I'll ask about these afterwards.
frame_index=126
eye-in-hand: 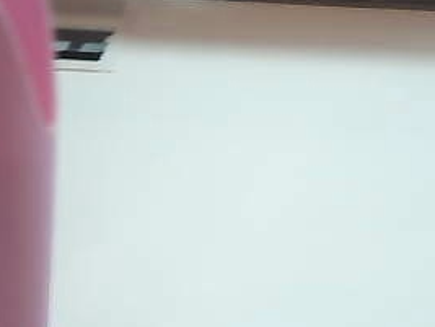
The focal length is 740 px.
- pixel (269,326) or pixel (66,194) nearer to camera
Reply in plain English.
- Checking pixel (269,326) against pixel (66,194), the one with less depth is pixel (269,326).
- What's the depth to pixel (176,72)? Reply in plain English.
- Pixel (176,72) has a depth from the camera of 551 mm.
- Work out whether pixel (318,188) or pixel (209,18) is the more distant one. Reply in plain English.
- For pixel (318,188) versus pixel (209,18), the deeper object is pixel (209,18).
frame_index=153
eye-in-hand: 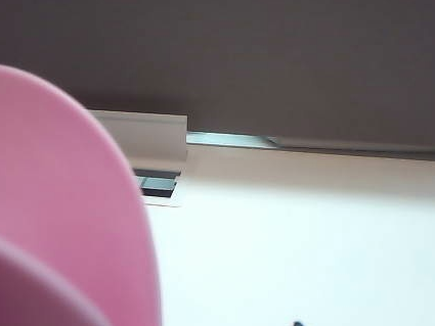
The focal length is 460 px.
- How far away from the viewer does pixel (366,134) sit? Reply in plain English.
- The camera is separated from pixel (366,134) by 564 mm.
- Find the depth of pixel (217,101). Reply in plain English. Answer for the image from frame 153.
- The picture puts pixel (217,101) at a depth of 557 mm.
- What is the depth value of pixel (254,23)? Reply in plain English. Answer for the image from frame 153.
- The range from the camera to pixel (254,23) is 508 mm.
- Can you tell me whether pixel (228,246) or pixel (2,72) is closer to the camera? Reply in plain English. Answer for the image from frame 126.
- Of pixel (228,246) and pixel (2,72), the one in front from the camera's view is pixel (2,72).
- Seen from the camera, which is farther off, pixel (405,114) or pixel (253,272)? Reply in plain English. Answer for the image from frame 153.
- When pixel (405,114) and pixel (253,272) are compared by camera distance, the farther is pixel (405,114).
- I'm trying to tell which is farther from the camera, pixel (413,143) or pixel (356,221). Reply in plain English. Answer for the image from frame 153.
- Comparing pixel (413,143) with pixel (356,221), the object at greater depth is pixel (413,143).
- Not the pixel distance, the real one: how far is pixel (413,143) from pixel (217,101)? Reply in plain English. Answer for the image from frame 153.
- Pixel (413,143) and pixel (217,101) sit about 235 mm from each other.
